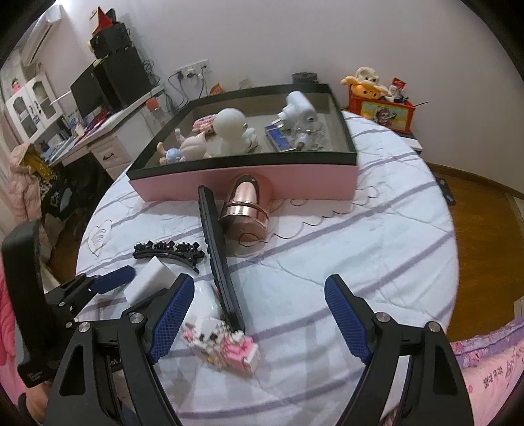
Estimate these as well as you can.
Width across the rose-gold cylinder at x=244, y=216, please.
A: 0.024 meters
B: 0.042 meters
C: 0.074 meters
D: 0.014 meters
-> B
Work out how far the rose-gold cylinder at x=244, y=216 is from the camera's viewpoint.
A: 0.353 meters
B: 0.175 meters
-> B
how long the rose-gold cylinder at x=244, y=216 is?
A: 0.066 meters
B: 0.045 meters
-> A
